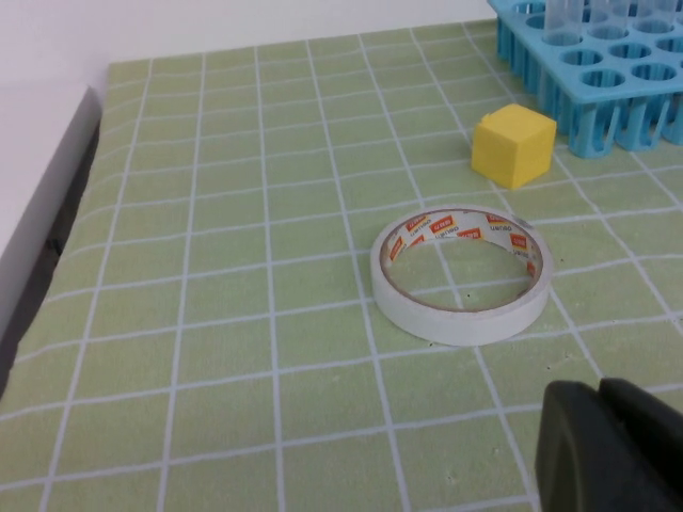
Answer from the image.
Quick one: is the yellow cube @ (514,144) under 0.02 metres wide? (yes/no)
no
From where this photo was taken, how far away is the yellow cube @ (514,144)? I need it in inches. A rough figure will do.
15 inches
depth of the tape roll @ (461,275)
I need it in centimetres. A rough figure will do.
35 centimetres
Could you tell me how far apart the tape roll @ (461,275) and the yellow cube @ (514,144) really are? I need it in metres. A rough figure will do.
0.09 metres
